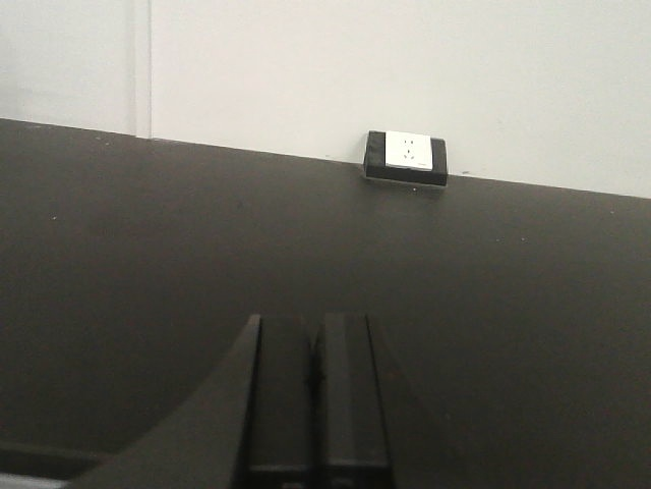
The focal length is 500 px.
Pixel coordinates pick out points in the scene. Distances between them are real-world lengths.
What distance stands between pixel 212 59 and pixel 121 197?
368 mm

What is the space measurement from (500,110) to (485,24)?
155 millimetres

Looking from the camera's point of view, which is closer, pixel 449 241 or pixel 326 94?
pixel 449 241

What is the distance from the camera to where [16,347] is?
1.216 feet

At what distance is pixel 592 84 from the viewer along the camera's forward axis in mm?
914

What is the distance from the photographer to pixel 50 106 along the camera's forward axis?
3.149 ft

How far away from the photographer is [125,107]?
0.958 metres

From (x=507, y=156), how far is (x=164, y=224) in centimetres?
67.4

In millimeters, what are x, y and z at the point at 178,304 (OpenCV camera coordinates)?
(-119, 71, 450)

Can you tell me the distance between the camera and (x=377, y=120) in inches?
37.50

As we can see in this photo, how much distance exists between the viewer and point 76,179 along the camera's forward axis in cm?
70.8

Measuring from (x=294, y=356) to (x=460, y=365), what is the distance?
351 millimetres

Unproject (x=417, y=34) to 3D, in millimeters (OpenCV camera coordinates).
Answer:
(185, -334, 891)

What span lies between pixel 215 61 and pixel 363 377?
2.978ft

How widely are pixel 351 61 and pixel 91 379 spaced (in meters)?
0.725

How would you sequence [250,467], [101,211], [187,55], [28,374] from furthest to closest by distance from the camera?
[187,55] > [101,211] > [28,374] > [250,467]

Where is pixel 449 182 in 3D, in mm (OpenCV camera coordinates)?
(252, -76, 930)

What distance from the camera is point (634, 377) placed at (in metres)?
0.431

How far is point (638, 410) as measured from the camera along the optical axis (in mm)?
392

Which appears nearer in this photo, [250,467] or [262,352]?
[250,467]

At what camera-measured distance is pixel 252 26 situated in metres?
0.896

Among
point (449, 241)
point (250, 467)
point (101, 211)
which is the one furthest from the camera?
point (449, 241)
